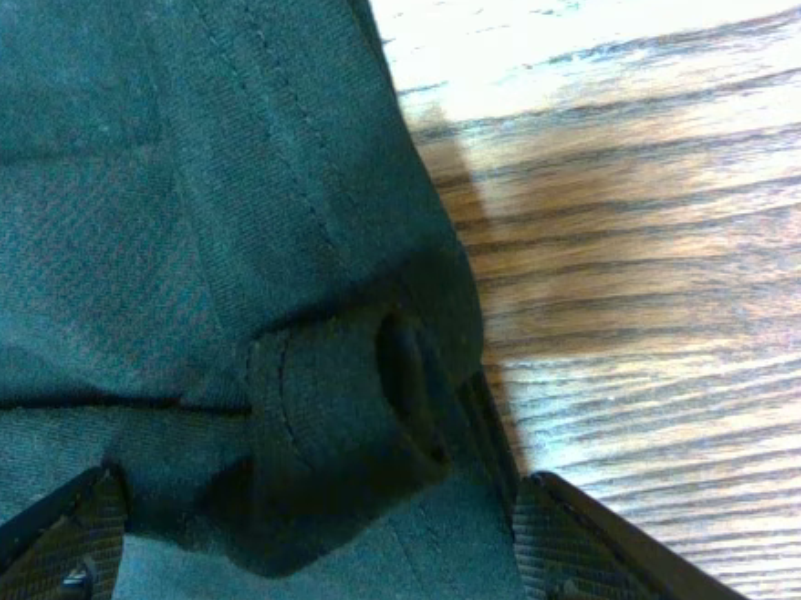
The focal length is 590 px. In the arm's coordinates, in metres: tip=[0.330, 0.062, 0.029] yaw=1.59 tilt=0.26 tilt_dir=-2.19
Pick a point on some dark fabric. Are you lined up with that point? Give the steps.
Dark fabric: pixel (106, 259)
Spot straight below the gripper: (322, 486)
Gap right in the picture ≈ -0.048 m
Gap up in the picture ≈ 0.032 m
Picture right, in the arm's axes = (cos(yaw), sin(yaw)) = (cos(1.59), sin(1.59)) = (-0.019, 1.000)
Picture up, in the arm's axes = (-sin(yaw), cos(yaw)) = (-1.000, -0.019)
Move = gap right × picture right + gap up × picture up = -0.048 × (-0.019, 1.000) + 0.032 × (-1.000, -0.019) = (-0.031, -0.049) m
Goal = tip + move = (0.330, 0.062) + (-0.031, -0.049) = (0.299, 0.013) m
Length of the move = √((-0.031)² + (-0.049)²) = 0.058 m
Lined up (within 0.02 m)? 0.058 ≥ 0.02, so no
